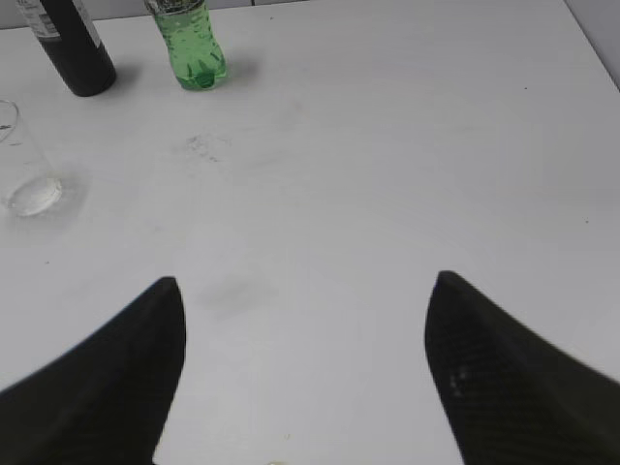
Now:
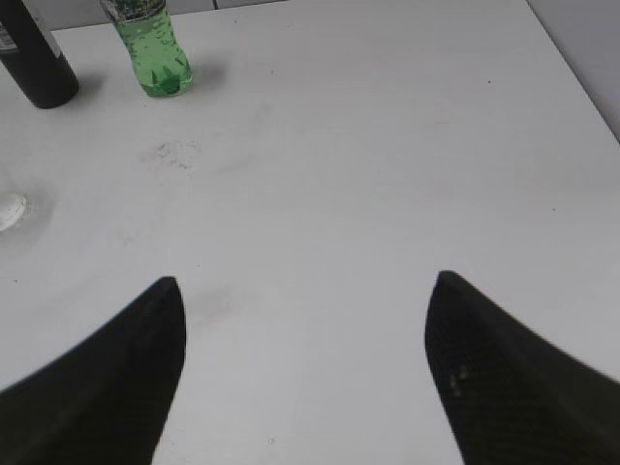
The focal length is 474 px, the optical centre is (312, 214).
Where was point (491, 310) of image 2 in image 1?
on the gripper
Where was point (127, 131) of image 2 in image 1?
[160, 122]
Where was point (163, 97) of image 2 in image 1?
[197, 90]
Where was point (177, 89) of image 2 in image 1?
[211, 83]
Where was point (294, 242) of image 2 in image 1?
[319, 240]
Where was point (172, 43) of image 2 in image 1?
[209, 37]
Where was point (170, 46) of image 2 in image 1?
[207, 41]
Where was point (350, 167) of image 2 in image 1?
[378, 168]
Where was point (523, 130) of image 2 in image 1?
[559, 139]
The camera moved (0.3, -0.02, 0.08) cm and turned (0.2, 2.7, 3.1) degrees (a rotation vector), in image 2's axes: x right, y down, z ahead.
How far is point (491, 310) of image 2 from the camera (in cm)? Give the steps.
Match in image 1: it moves with the camera, so can't triangulate
Estimated depth ≈ 9.9 cm
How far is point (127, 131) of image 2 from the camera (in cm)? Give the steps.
Match in image 1: (160, 122)
Lens distortion: small
With the camera's turn undone = (160, 122) rotated by (-0.2, -2.7, -3.1) degrees = (130, 131)
Parallax in x = 130 − 127 = 3 px, too small to triangulate
Estimated depth ≈ 51.4 cm
